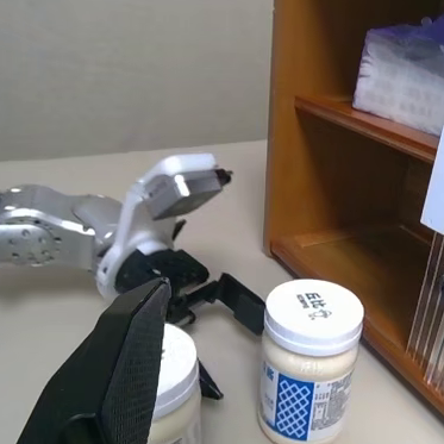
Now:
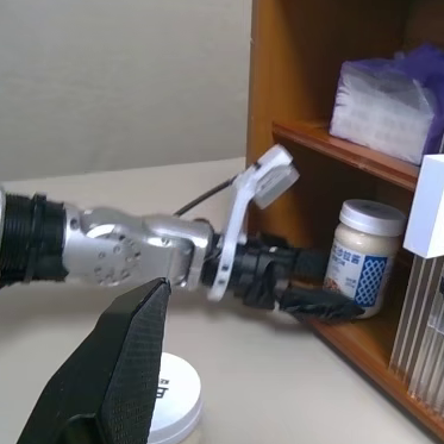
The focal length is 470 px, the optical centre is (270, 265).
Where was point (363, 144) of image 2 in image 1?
[387, 117]
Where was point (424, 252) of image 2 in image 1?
[442, 229]
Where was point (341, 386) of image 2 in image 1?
[355, 368]
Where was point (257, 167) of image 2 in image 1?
moved
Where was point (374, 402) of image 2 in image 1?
[389, 386]
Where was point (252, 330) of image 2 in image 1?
hidden
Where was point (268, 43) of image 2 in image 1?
[291, 11]
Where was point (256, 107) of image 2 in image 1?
[278, 79]
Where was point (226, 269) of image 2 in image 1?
moved
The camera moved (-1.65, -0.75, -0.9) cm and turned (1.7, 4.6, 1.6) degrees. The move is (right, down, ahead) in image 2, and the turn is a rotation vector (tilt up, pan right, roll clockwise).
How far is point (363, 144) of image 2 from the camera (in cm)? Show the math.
Same point in image 1: (387, 117)
Lens distortion: small
Corrected for the turn = (387, 117) rotated by (-1.7, -4.6, -1.6) degrees = (343, 132)
Disparity in x = 343 − 363 = -20 px
Pixels from centre = 343 − 270 = 73 px
Depth = (focal length × move right − pixels from centre × move ahead) ÷ disparity = (470 × (-1.65) − 73 × (-0.9)) ÷ (-20) = (-775.5 − (-65.7)) ÷ (-20) = -709.8 ÷ (-20) = 35.5 cm
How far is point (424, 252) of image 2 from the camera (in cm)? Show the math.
Same point in image 1: (442, 229)
Lens distortion: small
Corrected for the turn = (442, 229) rotated by (-1.7, -4.6, -1.6) degrees = (399, 240)
Disparity in x = 399 − 424 = -25 px
Pixels from centre = 399 − 270 = 129 px
Depth = (focal length × move right − pixels from centre × move ahead) ÷ disparity = (470 × (-1.65) − 129 × (-0.9)) ÷ (-25) = (-775.5 − (-116.1)) ÷ (-25) = -659.4 ÷ (-25) = 26.4 cm
